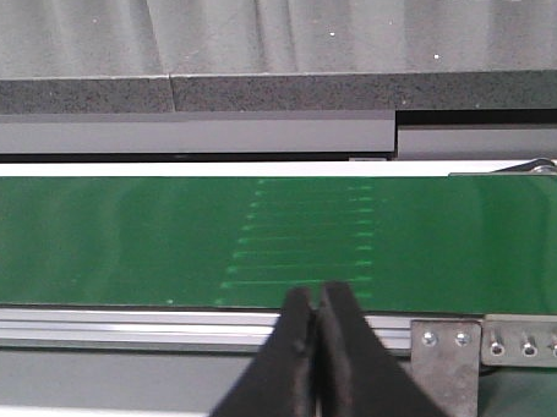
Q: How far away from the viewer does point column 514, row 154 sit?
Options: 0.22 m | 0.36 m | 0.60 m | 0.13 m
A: 0.60 m
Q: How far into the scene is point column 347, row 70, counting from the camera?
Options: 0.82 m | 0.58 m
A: 0.58 m
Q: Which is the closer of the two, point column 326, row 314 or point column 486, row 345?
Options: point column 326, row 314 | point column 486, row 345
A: point column 326, row 314
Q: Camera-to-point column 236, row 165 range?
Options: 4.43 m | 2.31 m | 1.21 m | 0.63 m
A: 0.63 m
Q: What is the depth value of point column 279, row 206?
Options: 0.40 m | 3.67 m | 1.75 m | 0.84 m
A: 0.40 m
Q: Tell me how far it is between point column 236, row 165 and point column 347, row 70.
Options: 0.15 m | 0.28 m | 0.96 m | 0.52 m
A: 0.15 m
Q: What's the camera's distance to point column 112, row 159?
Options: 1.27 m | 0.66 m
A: 0.66 m
